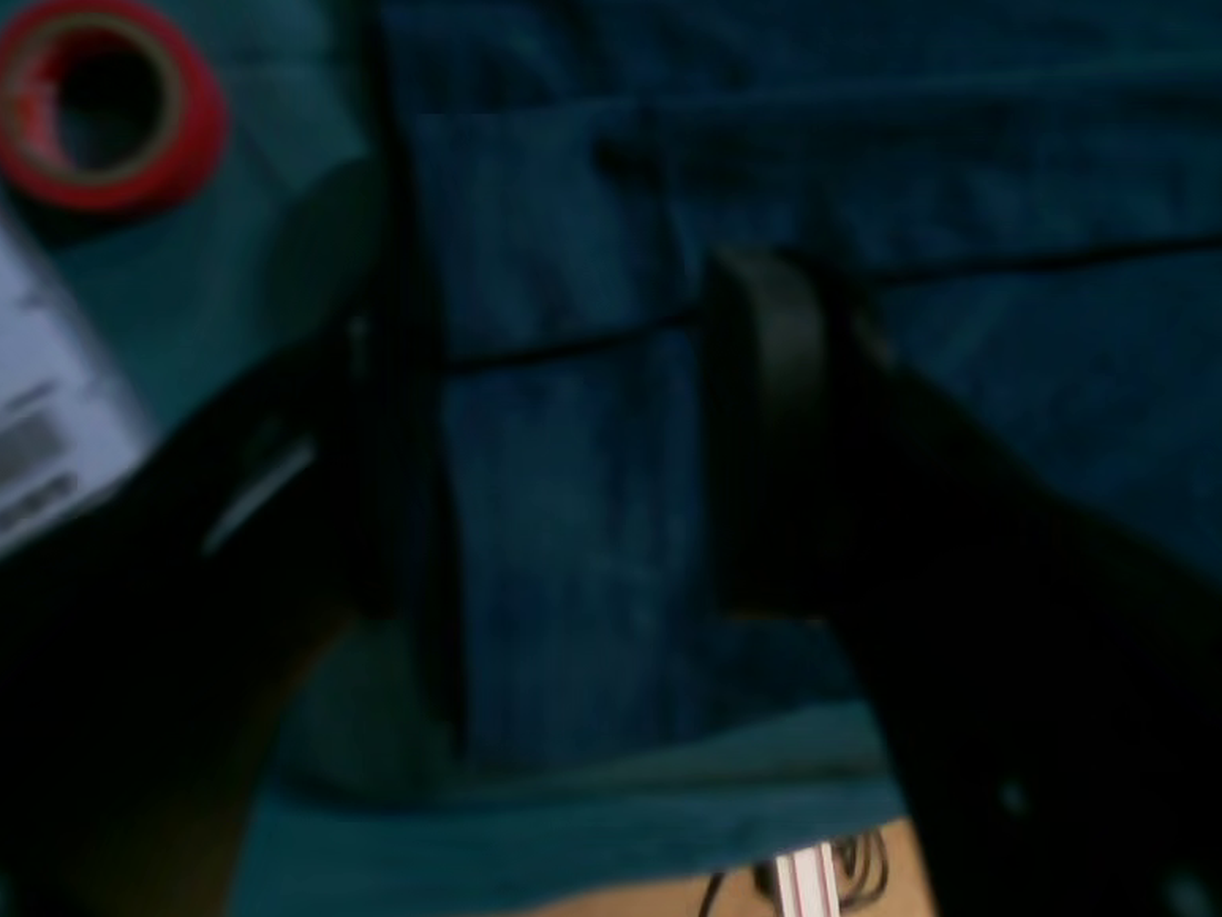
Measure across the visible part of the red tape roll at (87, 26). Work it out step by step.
Physical size ≈ 4.7 cm
Opposite edges: (61, 208), (142, 5)
Apparent size = √((142 - 61)² + (208 - 5)²) = 219 px
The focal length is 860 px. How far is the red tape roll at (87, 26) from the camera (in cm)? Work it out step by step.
Depth = focal length × physical size / apparent size = 860 × 4.7 / 219 = 18.5 cm
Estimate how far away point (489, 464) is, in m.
0.198
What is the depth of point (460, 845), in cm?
19.6
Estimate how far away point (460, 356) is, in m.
0.197
